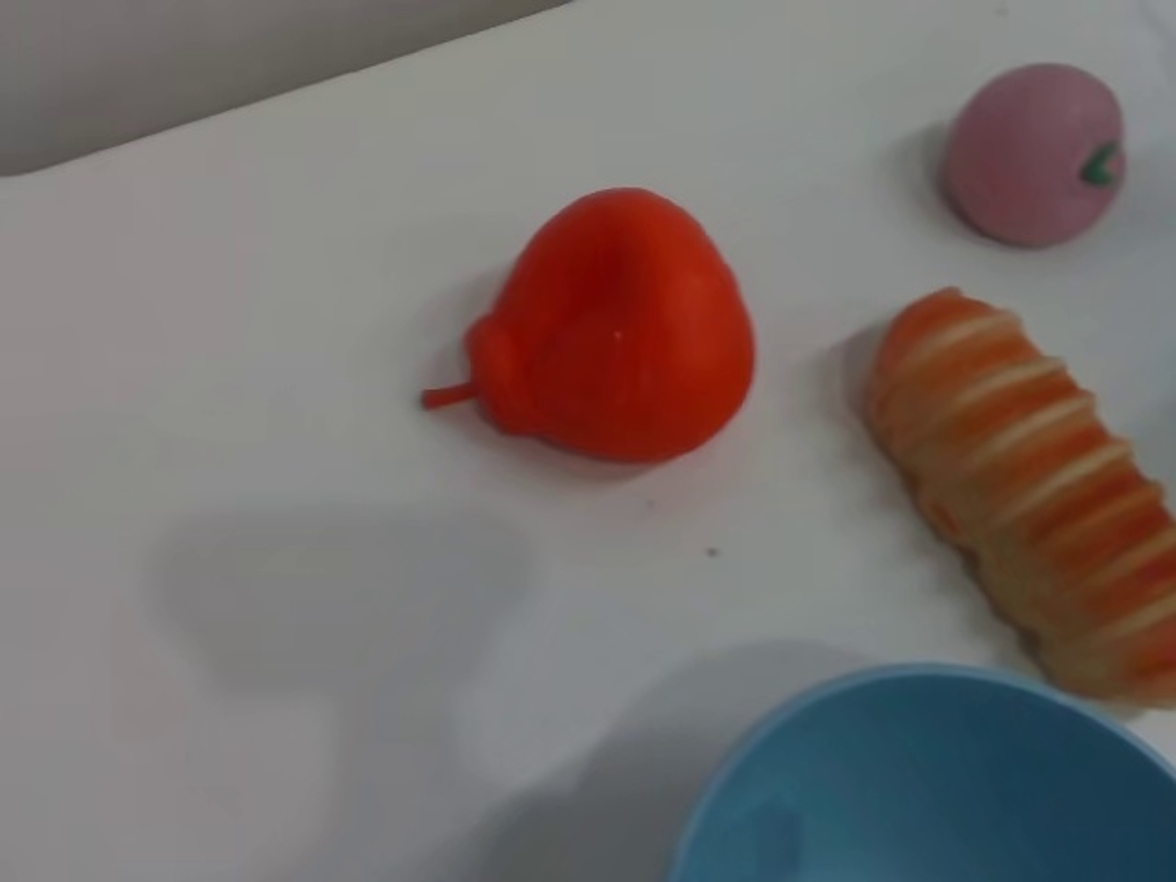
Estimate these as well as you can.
> Width across the pink fruit near (x=1035, y=153), please. Report lengths in centimetres.
around 6.5cm
> Depth of the red toy near (x=616, y=350) from the viewer? Report lengths in centimetres.
around 31.5cm
> Edge to edge, how wide is the red toy near (x=616, y=350)? Report lengths in centimetres.
around 8.0cm
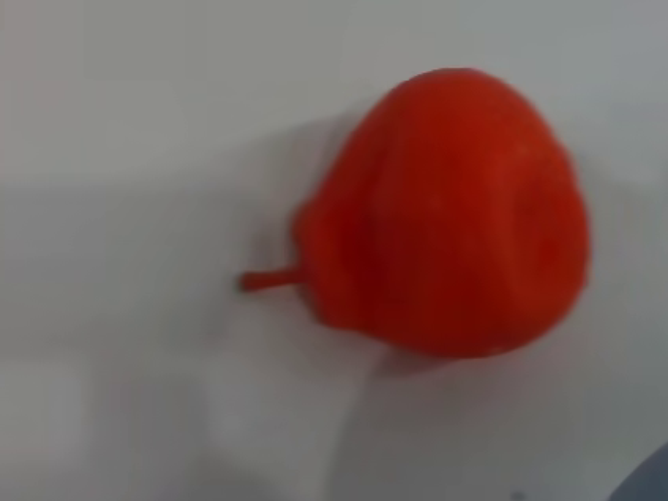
> Width across the red toy fruit near (x=450, y=214), please. Report lengths in centimetres.
around 8.1cm
> Depth of the red toy fruit near (x=450, y=214) from the viewer? Report lengths in centimetres.
around 25.1cm
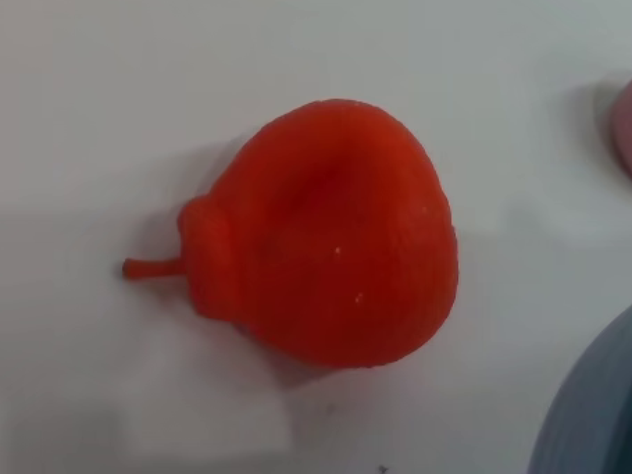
> Width across the red pear-shaped toy fruit near (x=327, y=231), please. Report lengths in centimetres.
around 8.0cm
> Depth of the red pear-shaped toy fruit near (x=327, y=231) from the viewer? Report lengths in centimetres.
around 23.9cm
